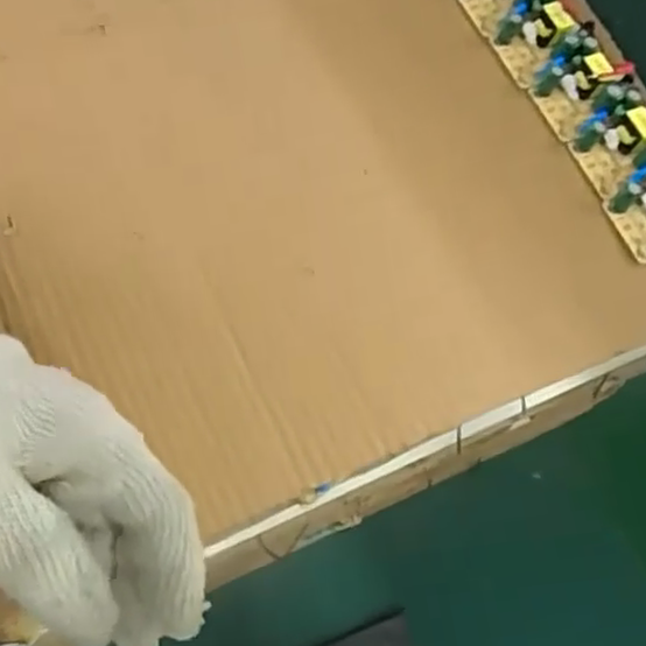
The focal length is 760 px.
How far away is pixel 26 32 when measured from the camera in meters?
0.37

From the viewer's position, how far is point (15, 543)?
8.03 inches

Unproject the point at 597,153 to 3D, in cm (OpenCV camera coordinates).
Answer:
(12.6, -8.1, 38.9)

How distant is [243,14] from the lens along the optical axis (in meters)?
0.39

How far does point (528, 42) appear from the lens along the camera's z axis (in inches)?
15.98

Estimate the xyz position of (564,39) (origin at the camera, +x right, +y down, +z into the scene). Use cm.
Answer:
(11.5, -14.1, 40.3)

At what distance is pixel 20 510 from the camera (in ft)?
0.68

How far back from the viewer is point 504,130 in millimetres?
388

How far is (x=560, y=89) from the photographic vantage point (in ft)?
1.30

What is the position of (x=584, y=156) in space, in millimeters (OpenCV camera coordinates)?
(120, -79, 388)

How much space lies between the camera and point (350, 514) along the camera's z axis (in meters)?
0.49

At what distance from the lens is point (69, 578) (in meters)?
0.21
